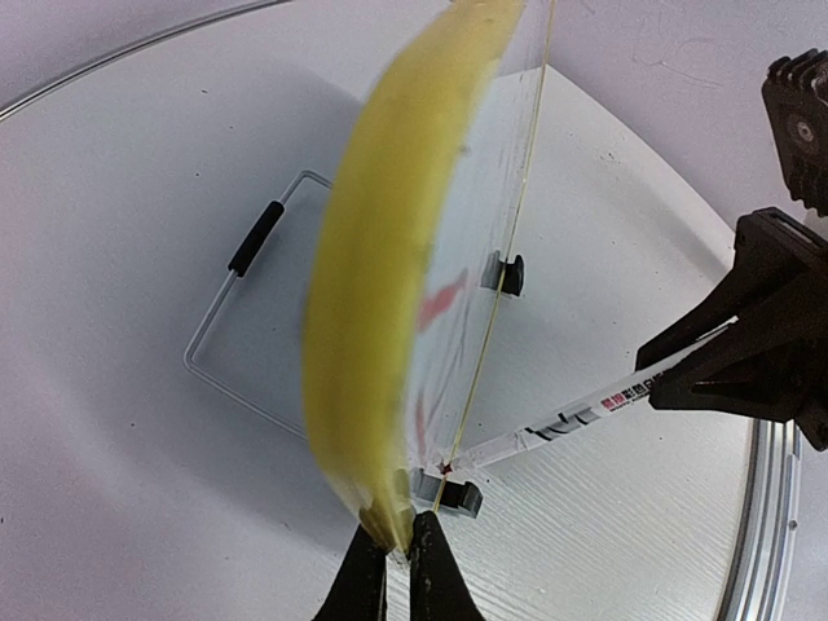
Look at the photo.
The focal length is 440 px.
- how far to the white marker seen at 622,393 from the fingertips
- Around 9cm
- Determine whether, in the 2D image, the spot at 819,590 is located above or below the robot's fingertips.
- Below
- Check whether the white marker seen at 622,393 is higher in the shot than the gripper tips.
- Yes
